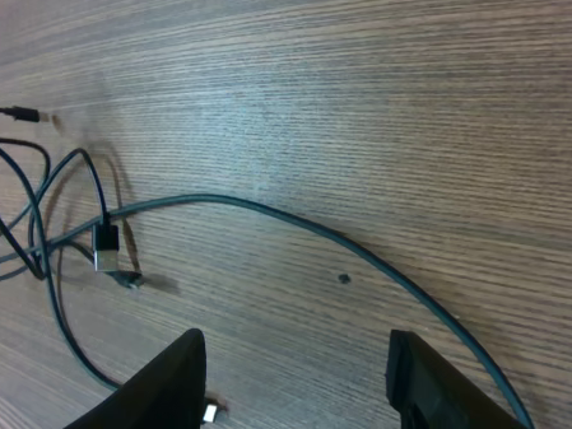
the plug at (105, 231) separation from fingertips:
197mm
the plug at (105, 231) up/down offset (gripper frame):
down by 51mm
